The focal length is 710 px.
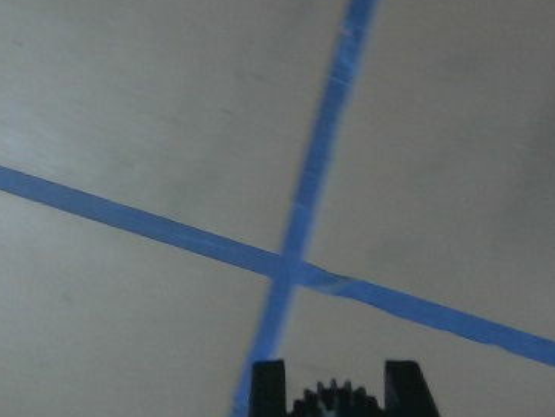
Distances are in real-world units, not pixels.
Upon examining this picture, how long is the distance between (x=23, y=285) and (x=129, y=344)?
0.05 meters

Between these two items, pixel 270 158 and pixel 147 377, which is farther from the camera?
pixel 147 377

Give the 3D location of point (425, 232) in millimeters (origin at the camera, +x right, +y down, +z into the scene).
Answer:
(58, 9, 279)

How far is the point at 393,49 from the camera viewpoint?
0.856 ft

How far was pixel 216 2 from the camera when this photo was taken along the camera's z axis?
0.26 m

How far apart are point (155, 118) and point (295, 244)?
0.07m

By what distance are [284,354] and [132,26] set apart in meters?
0.14

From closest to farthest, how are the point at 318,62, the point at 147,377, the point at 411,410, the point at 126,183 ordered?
the point at 411,410 → the point at 318,62 → the point at 126,183 → the point at 147,377

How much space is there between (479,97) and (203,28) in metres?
0.11

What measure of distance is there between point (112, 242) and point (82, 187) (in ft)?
0.08

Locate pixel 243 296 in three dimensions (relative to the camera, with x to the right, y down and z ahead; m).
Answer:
(-0.014, 0.036, 0.293)

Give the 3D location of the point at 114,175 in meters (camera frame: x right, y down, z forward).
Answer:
(-0.065, -0.013, 0.284)

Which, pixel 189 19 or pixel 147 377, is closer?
pixel 189 19

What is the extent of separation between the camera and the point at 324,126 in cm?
27.1

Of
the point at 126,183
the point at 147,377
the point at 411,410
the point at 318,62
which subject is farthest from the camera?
the point at 147,377

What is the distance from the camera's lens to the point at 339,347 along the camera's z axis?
29.5cm

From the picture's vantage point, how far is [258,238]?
28.6 centimetres

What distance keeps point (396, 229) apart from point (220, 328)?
83 millimetres

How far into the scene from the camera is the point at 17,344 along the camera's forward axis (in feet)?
1.01

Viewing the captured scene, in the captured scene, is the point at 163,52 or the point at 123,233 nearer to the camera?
the point at 163,52

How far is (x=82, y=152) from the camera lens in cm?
28.3

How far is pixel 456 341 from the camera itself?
0.951 feet

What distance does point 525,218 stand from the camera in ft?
0.90
